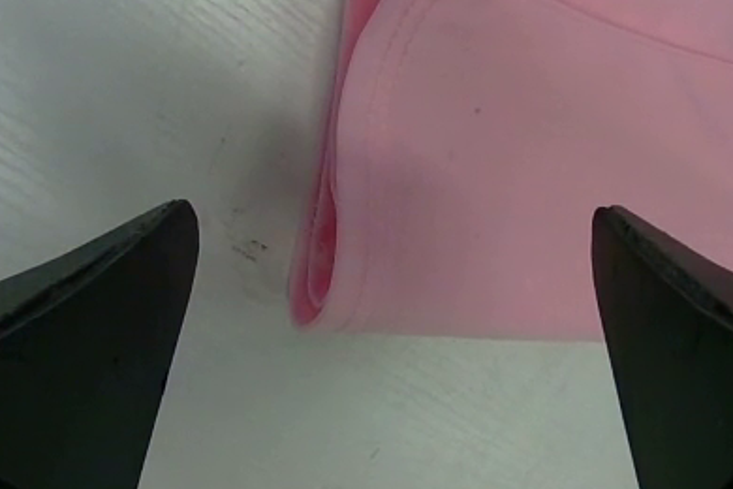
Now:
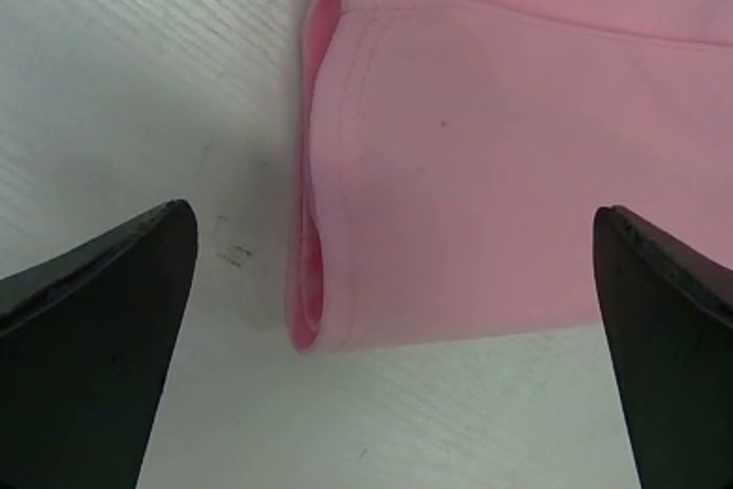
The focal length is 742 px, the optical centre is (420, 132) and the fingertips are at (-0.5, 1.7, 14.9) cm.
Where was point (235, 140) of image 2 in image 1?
[253, 131]
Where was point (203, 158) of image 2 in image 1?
[219, 150]
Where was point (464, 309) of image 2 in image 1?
[484, 307]
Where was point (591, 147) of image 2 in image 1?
[627, 153]
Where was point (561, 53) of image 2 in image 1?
[606, 52]
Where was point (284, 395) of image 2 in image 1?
[294, 389]
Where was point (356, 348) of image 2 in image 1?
[363, 331]
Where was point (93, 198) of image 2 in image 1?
[103, 187]
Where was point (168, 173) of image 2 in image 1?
[182, 164]
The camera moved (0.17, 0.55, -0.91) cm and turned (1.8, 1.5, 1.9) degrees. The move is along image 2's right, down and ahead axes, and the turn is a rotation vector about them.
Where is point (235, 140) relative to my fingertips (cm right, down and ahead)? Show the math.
Same point in image 1: (253, 131)
Lens distortion: small
With the camera's turn undone = (253, 131) rotated by (-1.8, -1.5, -1.9) degrees = (233, 160)
Disparity in y = 160 − 140 = 20 px
Pixels from centre = 160 − 132 = 28 px
Depth = (focal length × move down − pixels from centre × move ahead) / disparity = (742 × 0.55 − 28 × (-0.91)) / 20 = (408.1 − (-25.48)) / 20 = 433.58 / 20 = 21.7 cm
Right of the camera = (x − centre x) × depth / focal length = (235 − 420) × 21.7 / 742 = -5.4 cm
Down from the camera = (y − centre y) × depth / focal length = (140 − 132) × 21.7 / 742 = 0.2 cm
Offset = (right, down, depth) − fingertips = (-5.4, 0.2, 21.7) − (-0.5, 1.7, 14.9) = (-4.9, -1.5, 6.8) cm
If I closed now, would that point be between the fingertips? no
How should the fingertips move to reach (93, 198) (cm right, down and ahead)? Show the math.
Same point in image 1: (103, 187)
Lens distortion: small
With the camera's turn undone = (103, 187) rotated by (-1.8, -1.5, -1.9) degrees = (81, 222)
Disparity in y = 222 − 198 = 24 px
Pixels from centre = 222 − 132 = 90 px
Depth = (focal length × move down − pixels from centre × move ahead) / disparity = (742 × 0.55 − 90 × (-0.91)) / 24 = (408.1 − (-81.9)) / 24 = 490 / 24 = 20.4 cm
Right of the camera = (x − centre x) × depth / focal length = (93 − 420) × 20.4 / 742 = -9.0 cm
Down from the camera = (y − centre y) × depth / focal length = (198 − 132) × 20.4 / 742 = 1.8 cm
Offset = (right, down, depth) − fingertips = (-9.0, 1.8, 20.4) − (-0.5, 1.7, 14.9) = (-8.5, 0.1, 5.5) cm
If I closed now, would that point be between the fingertips? no
